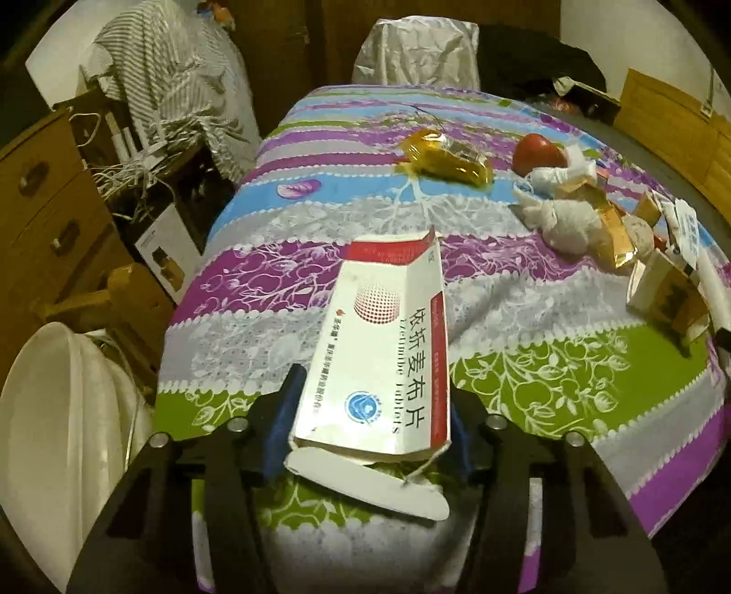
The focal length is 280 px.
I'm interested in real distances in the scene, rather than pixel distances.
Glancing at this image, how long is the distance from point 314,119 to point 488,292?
50.9cm

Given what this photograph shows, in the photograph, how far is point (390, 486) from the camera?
0.080 metres

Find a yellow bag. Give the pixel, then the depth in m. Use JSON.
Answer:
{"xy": [449, 159], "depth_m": 0.248}

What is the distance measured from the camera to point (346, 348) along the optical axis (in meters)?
0.113

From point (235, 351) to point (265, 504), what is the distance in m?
0.078

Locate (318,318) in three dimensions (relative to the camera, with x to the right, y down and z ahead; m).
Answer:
(-0.026, 0.008, 0.144)

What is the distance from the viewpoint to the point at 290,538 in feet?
0.238

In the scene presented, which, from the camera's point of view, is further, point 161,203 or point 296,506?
point 161,203

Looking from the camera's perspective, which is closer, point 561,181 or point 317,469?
point 317,469

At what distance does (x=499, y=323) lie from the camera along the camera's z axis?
0.452 feet

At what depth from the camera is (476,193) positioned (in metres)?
0.245

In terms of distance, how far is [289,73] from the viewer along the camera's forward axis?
1702 millimetres

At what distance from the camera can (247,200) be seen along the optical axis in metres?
0.251

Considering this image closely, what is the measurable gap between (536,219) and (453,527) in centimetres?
22.5

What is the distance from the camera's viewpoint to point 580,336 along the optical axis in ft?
0.425

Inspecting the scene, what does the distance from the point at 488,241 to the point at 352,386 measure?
0.496ft

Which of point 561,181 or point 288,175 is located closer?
point 561,181

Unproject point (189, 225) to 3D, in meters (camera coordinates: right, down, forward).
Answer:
(-0.652, -0.282, 0.847)

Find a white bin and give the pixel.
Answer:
(55, 421)
